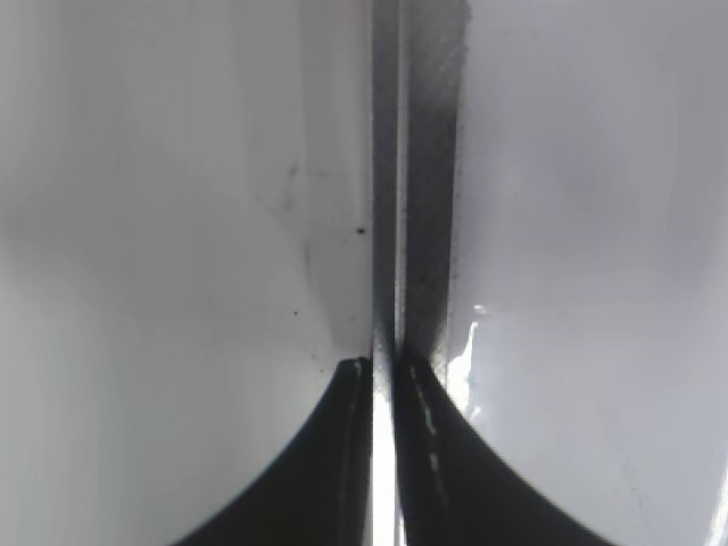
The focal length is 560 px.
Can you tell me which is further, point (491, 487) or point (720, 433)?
point (720, 433)

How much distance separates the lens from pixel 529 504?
69 millimetres

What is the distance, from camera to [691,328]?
116mm

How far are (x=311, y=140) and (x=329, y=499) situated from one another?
0.206 ft

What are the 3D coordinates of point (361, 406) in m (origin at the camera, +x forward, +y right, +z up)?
(0.096, -0.001, -0.026)

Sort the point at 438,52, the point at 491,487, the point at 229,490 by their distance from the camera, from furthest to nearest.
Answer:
the point at 229,490, the point at 438,52, the point at 491,487

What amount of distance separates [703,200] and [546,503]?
0.228 ft

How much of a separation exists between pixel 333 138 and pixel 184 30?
3.2 centimetres

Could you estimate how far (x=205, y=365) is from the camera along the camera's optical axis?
124 mm

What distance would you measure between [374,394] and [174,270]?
5.1 cm

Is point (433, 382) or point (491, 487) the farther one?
point (433, 382)

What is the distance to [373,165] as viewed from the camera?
106 mm

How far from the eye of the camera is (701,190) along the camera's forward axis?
0.349 feet

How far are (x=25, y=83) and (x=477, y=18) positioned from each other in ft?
0.272

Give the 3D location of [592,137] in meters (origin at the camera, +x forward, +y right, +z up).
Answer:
(0.103, 0.042, 0.021)

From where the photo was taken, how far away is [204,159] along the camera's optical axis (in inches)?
4.22

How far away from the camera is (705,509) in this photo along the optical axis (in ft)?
0.435

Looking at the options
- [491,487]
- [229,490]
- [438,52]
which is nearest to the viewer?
[491,487]

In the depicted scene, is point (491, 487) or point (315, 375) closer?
point (491, 487)

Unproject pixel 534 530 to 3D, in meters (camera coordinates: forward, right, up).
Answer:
(0.063, 0.019, -0.031)

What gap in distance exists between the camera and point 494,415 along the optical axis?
12.5cm

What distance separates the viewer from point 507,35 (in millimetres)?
97

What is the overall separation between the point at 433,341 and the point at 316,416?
0.117ft
